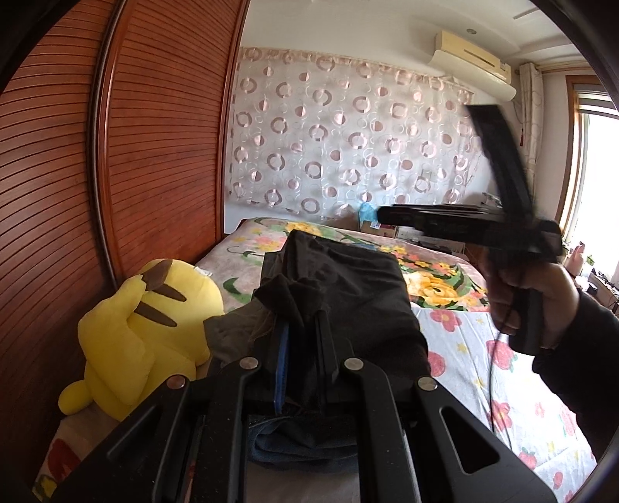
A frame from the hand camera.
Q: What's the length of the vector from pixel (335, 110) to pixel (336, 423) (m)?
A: 1.913 m
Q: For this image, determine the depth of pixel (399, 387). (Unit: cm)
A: 6.7 cm
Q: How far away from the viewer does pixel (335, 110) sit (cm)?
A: 155.8 cm
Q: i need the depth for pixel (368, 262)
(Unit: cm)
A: 23.3 cm
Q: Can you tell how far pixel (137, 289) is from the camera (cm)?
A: 35.7 cm
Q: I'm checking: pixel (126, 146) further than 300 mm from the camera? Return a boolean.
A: true
